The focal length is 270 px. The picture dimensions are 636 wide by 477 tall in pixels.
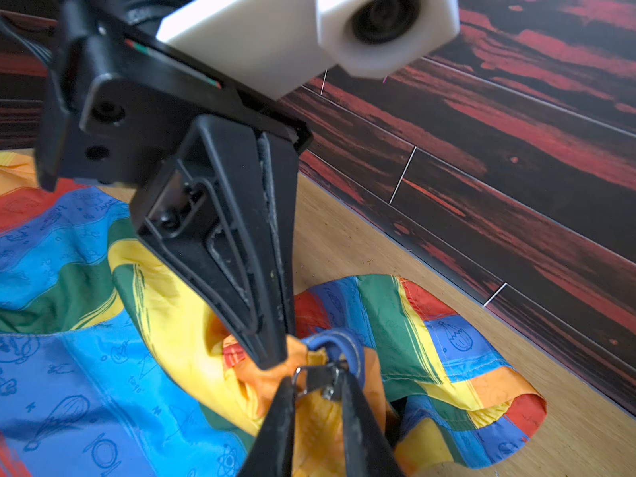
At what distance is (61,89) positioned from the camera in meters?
0.076

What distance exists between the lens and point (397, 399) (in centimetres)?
24.7

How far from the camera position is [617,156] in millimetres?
324

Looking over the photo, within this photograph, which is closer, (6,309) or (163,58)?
(163,58)

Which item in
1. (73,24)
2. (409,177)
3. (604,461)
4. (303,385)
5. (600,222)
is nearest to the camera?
(73,24)

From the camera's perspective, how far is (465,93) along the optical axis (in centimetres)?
39.8

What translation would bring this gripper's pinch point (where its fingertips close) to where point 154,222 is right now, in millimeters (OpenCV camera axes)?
(-67, -57, 15)

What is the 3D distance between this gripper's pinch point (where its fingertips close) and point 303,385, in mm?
3

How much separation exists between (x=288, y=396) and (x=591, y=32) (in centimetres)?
46.8

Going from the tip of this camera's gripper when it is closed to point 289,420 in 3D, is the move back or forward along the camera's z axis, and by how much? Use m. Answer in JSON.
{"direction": "back", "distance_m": 0.020}

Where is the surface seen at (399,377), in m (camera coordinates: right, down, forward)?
(0.081, 0.129, 0.270)

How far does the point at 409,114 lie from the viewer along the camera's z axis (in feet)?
1.491

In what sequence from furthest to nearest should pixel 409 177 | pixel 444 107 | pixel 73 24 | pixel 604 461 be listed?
pixel 409 177, pixel 444 107, pixel 604 461, pixel 73 24

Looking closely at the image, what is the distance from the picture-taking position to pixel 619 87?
12.13 inches

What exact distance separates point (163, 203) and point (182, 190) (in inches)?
0.43

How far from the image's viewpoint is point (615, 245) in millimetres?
347

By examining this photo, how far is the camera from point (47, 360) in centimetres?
21.1

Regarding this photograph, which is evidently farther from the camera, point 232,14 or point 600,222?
point 600,222

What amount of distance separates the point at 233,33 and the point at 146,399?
25.2 cm

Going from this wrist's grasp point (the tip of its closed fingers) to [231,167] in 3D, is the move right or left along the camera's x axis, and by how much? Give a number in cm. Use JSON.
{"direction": "left", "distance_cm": 2.7}

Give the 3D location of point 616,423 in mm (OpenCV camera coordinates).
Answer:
(370, 215, 346)

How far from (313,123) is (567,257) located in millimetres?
484

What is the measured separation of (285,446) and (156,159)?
0.331 ft

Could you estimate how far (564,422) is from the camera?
1.062ft

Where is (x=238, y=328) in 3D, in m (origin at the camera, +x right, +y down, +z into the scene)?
(-0.032, 0.033, 0.105)

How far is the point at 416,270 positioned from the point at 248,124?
0.422 m

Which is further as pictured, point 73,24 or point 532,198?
point 532,198
